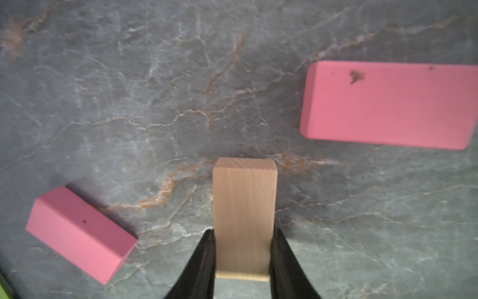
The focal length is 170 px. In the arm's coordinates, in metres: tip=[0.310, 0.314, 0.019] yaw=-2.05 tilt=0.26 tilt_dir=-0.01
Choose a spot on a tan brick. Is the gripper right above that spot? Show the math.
Tan brick: pixel (244, 202)
Spot straight below the gripper: (240, 241)
Gap right in the picture ~ 0.004 m
Gap up in the picture ~ 0.030 m
Picture right, in the arm's axes = (cos(yaw), sin(yaw)) = (cos(-2.05), sin(-2.05)) = (-0.461, -0.887)
Picture up, in the arm's axes = (-sin(yaw), cos(yaw)) = (0.887, -0.461)
Move = gap right * picture right + gap up * picture up = 0.004 * (-0.461, -0.887) + 0.030 * (0.887, -0.461) = (0.025, -0.017) m
New position = tip + move = (0.310, 0.314) + (0.025, -0.017) = (0.335, 0.297) m
Length of the move = sqrt(0.025**2 + (-0.017)**2) = 0.030 m
Lined up (within 0.02 m)? 0.030 >= 0.02, so no
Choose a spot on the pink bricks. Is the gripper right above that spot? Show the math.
Pink bricks: pixel (387, 104)
Spot straight below the gripper: (240, 241)
Gap right in the picture ~ 0.058 m
Gap up in the picture ~ 0.072 m
Picture right, in the arm's axes = (cos(yaw), sin(yaw)) = (cos(-2.05), sin(-2.05)) = (-0.461, -0.887)
Picture up, in the arm's axes = (-sin(yaw), cos(yaw)) = (0.887, -0.461)
Move = gap right * picture right + gap up * picture up = 0.058 * (-0.461, -0.887) + 0.072 * (0.887, -0.461) = (0.037, -0.085) m
New position = tip + move = (0.310, 0.314) + (0.037, -0.085) = (0.347, 0.229) m
Length of the move = sqrt(0.037**2 + (-0.085)**2) = 0.093 m
Lined up (within 0.02 m)? 0.093 >= 0.02, so no
